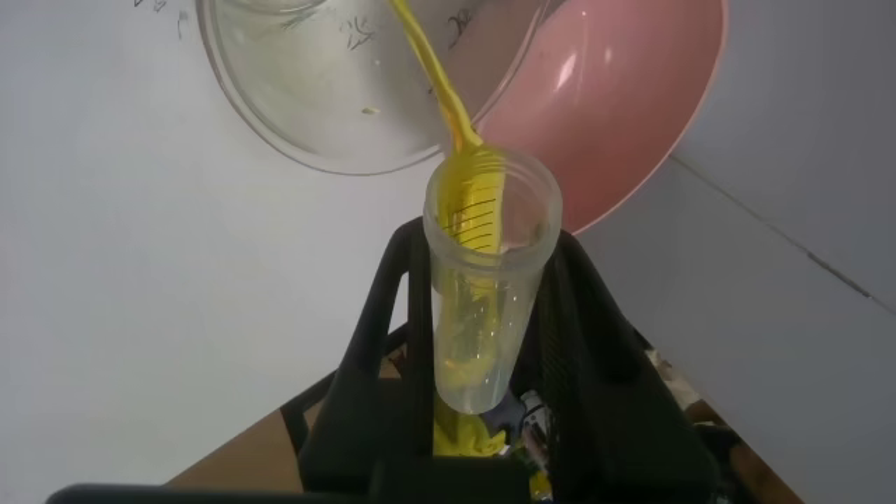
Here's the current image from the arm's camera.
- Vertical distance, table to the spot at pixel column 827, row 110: 10.7 cm.
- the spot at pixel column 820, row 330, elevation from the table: 18.6 cm.
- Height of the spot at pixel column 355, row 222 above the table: 0.0 cm.
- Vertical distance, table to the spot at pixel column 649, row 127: 6.0 cm.
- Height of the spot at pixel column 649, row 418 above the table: 19.2 cm.
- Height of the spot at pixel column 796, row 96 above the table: 8.7 cm.
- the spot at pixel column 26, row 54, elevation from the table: 0.0 cm.
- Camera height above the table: 19.9 cm.
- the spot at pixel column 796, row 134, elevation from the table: 9.7 cm.
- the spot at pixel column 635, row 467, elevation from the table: 19.7 cm.
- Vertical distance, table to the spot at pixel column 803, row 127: 9.9 cm.
